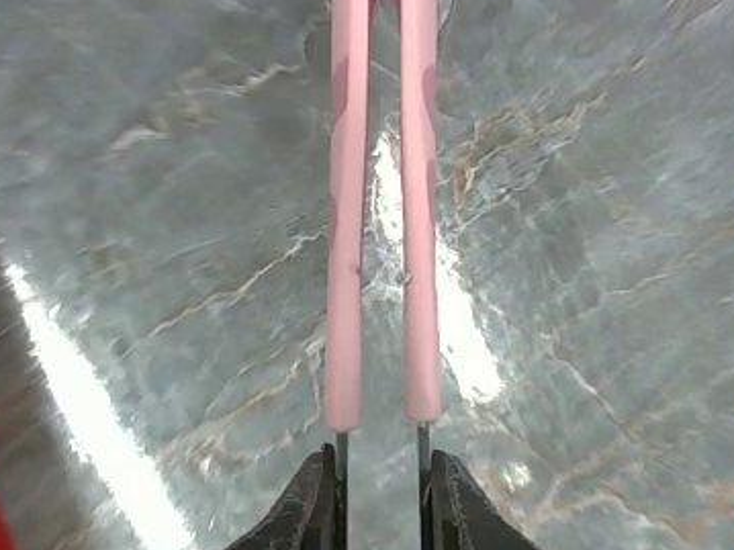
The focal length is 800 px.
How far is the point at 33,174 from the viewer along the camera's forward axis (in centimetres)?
18.4

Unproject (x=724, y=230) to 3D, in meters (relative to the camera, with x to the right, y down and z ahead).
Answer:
(0.091, -0.011, 0.202)

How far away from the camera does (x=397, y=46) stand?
0.613ft

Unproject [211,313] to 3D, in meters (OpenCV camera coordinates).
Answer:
(-0.037, 0.010, 0.195)

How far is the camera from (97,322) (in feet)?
0.631

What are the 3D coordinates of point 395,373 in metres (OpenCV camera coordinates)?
(0.007, 0.025, 0.202)

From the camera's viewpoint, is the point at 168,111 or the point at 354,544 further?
the point at 354,544

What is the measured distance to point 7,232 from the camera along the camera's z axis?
18.6cm

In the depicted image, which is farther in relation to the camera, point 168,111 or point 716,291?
point 716,291

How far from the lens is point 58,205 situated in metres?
0.186

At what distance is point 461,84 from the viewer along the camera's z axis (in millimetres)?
190

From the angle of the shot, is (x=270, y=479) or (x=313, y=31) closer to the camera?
(x=313, y=31)

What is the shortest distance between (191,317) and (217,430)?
0.030m

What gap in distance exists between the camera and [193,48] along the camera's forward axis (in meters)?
0.183

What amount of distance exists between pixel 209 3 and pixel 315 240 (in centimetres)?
5.6

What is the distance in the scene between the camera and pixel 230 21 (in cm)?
18.2

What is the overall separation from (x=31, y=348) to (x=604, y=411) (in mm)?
146

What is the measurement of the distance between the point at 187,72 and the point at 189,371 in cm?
6.9

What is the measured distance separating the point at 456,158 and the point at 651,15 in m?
0.056

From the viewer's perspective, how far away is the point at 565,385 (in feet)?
0.679

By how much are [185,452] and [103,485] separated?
0.023 metres
